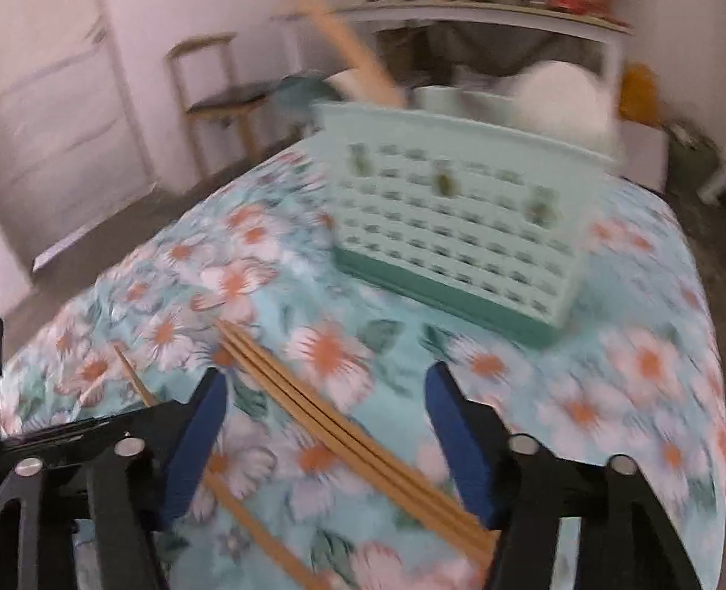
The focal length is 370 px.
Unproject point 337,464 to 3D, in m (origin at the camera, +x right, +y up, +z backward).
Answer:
(-0.012, -0.091, -0.186)

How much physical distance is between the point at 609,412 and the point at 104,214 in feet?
6.605

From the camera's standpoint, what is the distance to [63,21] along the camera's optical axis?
0.883m

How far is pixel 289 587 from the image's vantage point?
134 millimetres

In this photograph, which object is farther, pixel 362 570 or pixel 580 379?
pixel 580 379

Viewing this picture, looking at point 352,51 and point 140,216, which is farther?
point 140,216

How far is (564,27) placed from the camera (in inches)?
25.65

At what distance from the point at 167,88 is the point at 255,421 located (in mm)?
1746

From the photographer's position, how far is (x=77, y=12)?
91.0cm

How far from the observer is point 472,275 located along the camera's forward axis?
24.2cm

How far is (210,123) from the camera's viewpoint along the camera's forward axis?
61.41 inches

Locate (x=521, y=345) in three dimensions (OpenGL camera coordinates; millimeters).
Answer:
(109, -35, -238)

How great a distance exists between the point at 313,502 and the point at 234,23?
2022 millimetres

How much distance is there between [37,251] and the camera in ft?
4.124

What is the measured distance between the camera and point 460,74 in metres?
1.356

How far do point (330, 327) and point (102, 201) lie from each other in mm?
1825

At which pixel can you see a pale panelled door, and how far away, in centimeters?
(36, 61), 88.5 centimeters

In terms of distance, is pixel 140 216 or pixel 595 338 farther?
pixel 140 216
